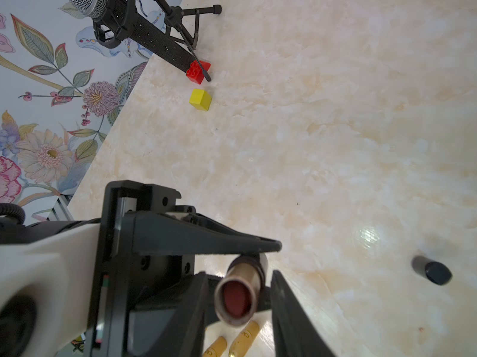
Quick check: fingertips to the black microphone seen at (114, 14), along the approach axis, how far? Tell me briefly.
Around 0.285 m forward.
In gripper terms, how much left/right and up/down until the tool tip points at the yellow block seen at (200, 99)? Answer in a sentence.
Adjust 0.077 m to the left and 0.030 m up.
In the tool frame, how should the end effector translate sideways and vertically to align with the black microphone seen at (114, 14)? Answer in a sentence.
The sideways and vertical offset from the gripper's axis to the black microphone seen at (114, 14) is 0.180 m to the left and 0.148 m up.
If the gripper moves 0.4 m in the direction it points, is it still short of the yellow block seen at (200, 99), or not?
Nope
